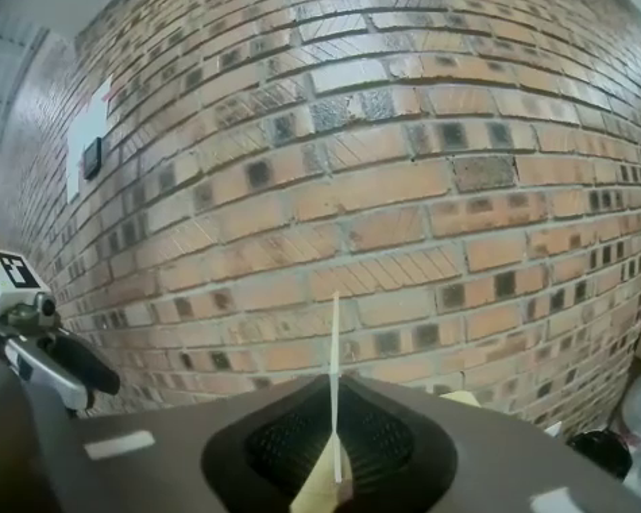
[request] The spot at pixel (327, 246) or the spot at pixel (172, 377): which one is farther away from the camera?
[reply] The spot at pixel (172, 377).
[request] Let me check the distance from the spot at pixel (288, 208) to the spot at pixel (172, 377). [millimeters] No need to be exact.
[reply] 497 mm.
[request] Do you think the spot at pixel (475, 174) or the spot at pixel (196, 155) is closer to the camera?
[reply] The spot at pixel (475, 174).
[request] How far is the spot at pixel (288, 208) from where the picture was taken (millimeters)? No need to be exact.
[reply] 301 mm.
[request] Tell me if the spot at pixel (392, 138) is nearer to the camera than 100 mm.
[reply] Nope.
[request] Along the viewing direction, how far away is the spot at pixel (501, 234) (millimeters)? No need to be exact.
[reply] 251 mm.
